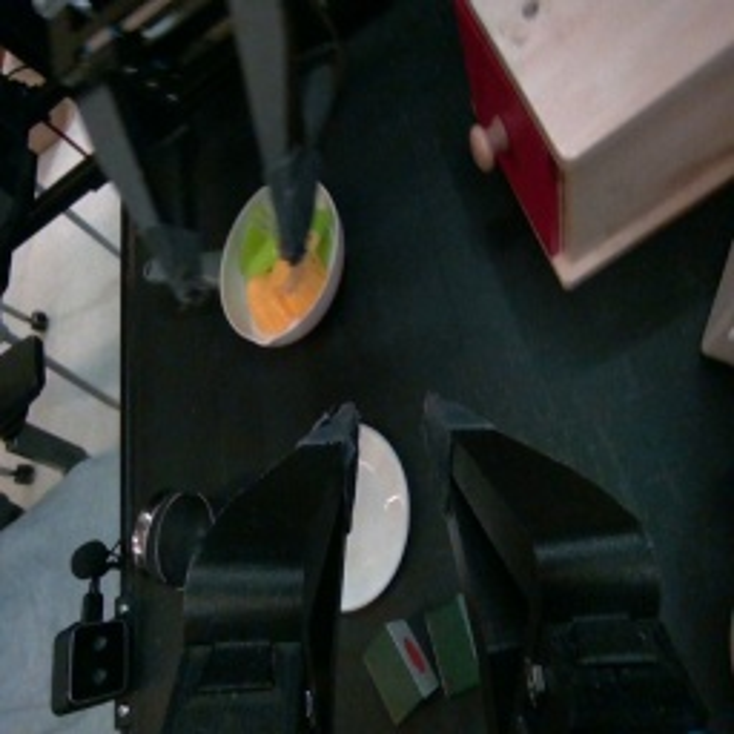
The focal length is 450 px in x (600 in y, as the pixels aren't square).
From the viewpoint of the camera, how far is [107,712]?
35.6 centimetres

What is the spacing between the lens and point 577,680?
66 millimetres

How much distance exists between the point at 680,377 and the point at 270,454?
294mm

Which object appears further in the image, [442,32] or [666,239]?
[442,32]

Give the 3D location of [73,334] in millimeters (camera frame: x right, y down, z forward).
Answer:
(-1048, -81, 1578)

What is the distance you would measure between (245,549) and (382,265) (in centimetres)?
32.5

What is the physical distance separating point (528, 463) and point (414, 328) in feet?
0.860

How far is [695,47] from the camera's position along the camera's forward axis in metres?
0.234

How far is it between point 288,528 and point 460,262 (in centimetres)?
30.7

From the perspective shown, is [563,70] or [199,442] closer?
[563,70]

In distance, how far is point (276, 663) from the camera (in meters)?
0.070

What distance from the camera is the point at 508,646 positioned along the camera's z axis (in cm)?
10.1

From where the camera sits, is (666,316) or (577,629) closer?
(577,629)

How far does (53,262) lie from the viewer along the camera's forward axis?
5.784ft

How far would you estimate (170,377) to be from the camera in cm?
42.7

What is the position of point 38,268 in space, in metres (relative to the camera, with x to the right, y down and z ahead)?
(-1.322, -0.290, 1.781)

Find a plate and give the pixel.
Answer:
[282, 265]

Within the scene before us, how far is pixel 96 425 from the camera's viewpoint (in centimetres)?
139.7

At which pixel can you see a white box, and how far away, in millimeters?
(615, 110), 238 millimeters
